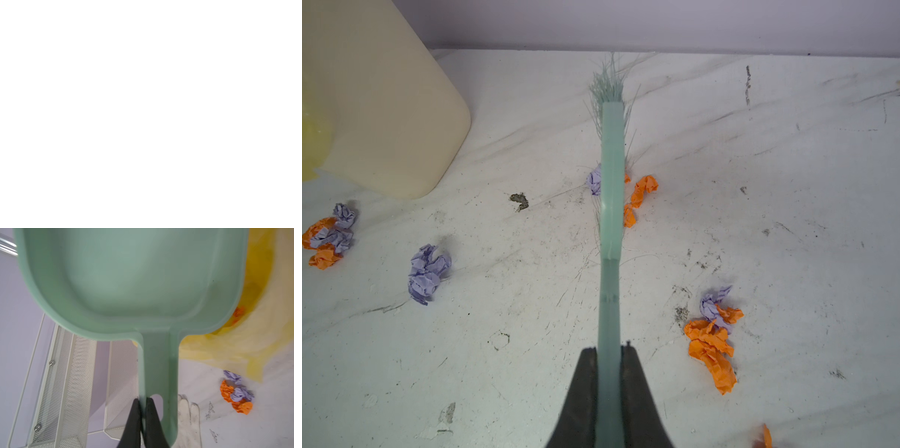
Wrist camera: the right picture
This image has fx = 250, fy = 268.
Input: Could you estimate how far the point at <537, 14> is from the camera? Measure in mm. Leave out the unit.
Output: 423
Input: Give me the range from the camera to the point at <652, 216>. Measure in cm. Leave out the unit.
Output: 32.7
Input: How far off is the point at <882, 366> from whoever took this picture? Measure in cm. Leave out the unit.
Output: 24.9
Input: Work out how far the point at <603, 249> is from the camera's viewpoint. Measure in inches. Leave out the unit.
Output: 3.9
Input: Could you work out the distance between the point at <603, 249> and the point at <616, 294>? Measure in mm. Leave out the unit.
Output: 17
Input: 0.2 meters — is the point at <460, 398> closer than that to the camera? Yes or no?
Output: No.
